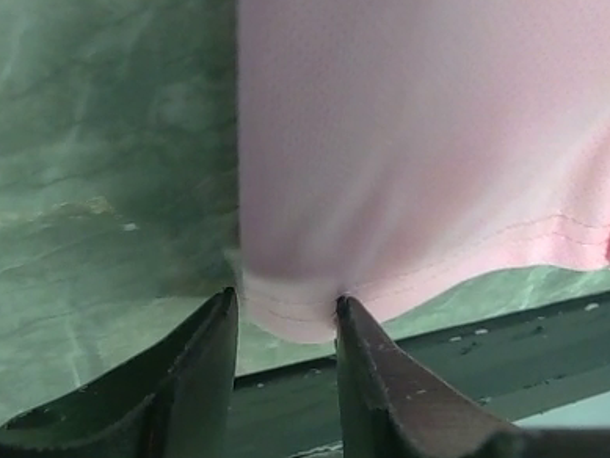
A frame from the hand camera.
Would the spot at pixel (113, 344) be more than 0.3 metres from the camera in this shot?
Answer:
No
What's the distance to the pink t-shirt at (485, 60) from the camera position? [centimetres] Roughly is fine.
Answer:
The depth is 11 centimetres.
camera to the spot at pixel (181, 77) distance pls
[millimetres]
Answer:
I'd say 102 millimetres.
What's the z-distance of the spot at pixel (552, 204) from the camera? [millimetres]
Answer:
It's about 160 millimetres away.
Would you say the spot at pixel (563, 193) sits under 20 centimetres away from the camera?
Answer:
Yes
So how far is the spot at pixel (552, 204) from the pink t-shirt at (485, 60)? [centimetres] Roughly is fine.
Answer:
Roughly 6 centimetres in a straight line.
